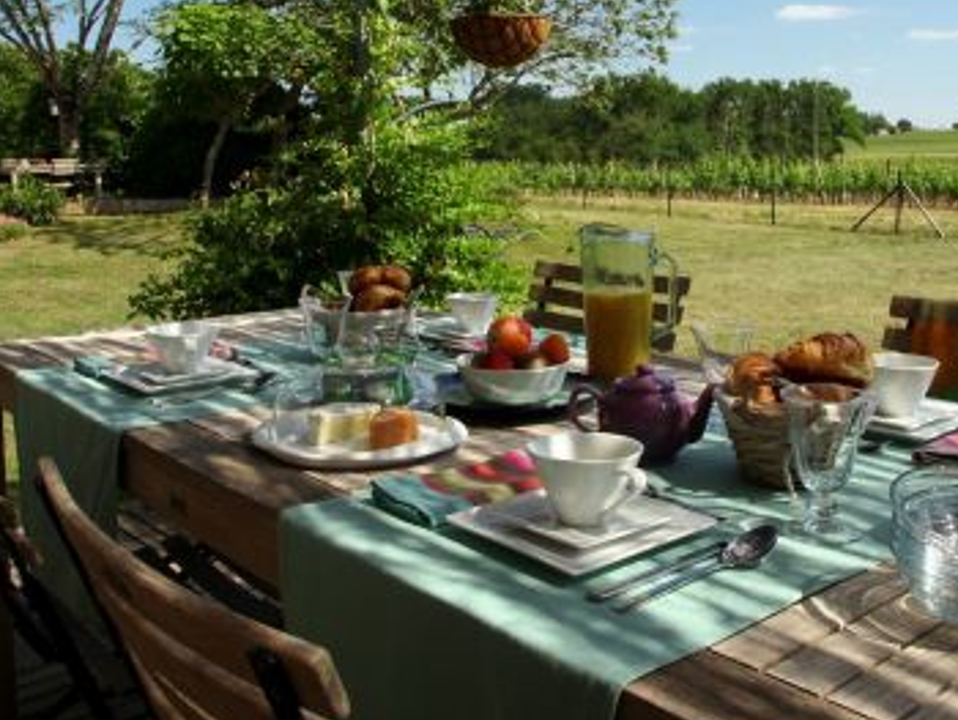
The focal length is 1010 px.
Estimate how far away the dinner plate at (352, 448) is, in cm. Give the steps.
Opposite edges: (248, 436), (467, 436)
Physical span ≈ 32.4 cm
Apparent span = 467 - 248 = 219 px
Distance = focal length × physical span / apparent span = 1010 × 32.4 / 219 = 149.4 cm
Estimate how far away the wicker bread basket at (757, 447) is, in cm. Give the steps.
Opposite edges: (718, 393), (785, 488)
Physical span ≈ 15.4 cm
Apparent span = √((785 - 718)² + (488 - 393)²) = 116 px
Distance = focal length × physical span / apparent span = 1010 × 15.4 / 116 = 134.1 cm
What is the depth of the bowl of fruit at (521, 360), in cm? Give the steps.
Opposite edges: (461, 363), (568, 363)
Physical span ≈ 18.3 cm
Apparent span = 568 - 461 = 107 px
Distance = focal length × physical span / apparent span = 1010 × 18.3 / 107 = 172.7 cm
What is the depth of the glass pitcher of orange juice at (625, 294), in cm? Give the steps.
Opposite edges: (609, 224), (614, 381)
Physical span ≈ 28.8 cm
Apparent span = √((614 - 609)² + (381 - 224)²) = 157 px
Distance = focal length × physical span / apparent span = 1010 × 28.8 / 157 = 185.3 cm
